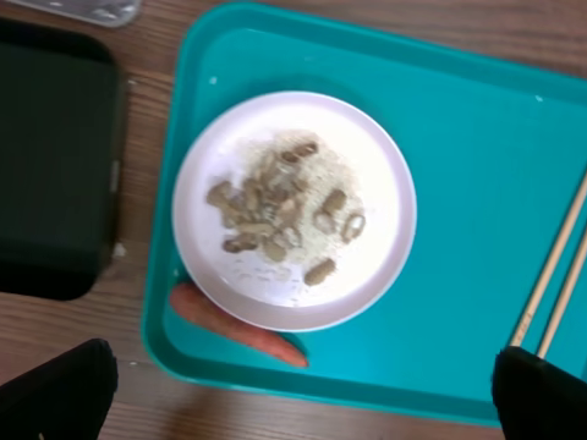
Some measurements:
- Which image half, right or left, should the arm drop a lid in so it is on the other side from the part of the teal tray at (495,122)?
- Left
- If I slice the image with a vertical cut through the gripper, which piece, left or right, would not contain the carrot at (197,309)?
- Right
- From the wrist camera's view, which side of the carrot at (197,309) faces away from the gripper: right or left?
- Left
